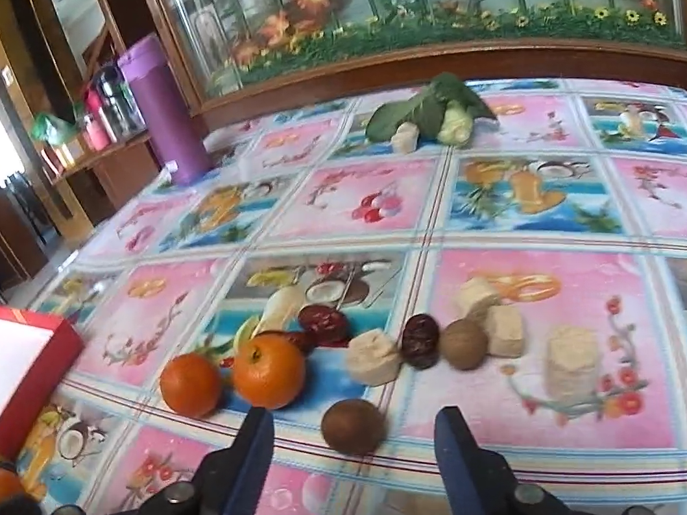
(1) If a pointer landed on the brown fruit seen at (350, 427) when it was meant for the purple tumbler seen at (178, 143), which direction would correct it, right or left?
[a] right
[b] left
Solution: b
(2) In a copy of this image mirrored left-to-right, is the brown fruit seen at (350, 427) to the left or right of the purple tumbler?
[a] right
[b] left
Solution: b
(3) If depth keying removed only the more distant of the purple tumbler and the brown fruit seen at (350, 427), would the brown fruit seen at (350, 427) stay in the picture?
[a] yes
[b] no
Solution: a
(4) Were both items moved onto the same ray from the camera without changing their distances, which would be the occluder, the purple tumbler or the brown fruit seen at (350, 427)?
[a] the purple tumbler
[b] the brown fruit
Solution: b
